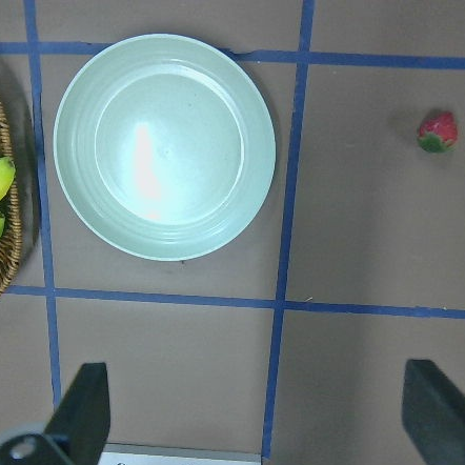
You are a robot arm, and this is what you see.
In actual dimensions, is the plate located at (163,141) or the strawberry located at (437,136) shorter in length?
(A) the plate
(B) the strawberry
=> B
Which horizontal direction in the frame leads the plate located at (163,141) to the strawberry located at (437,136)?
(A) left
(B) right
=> B
